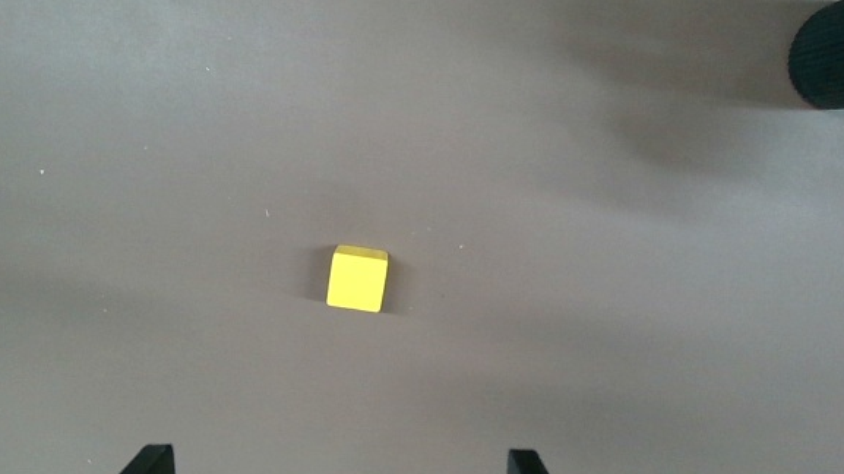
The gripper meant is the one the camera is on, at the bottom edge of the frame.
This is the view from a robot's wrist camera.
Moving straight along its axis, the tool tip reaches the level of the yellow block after 13.7 inches.
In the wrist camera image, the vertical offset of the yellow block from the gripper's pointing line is 0.4 inches up.
